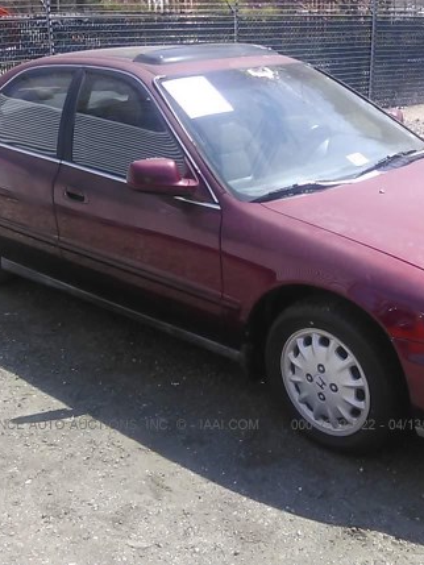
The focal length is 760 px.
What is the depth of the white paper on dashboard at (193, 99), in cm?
390.4
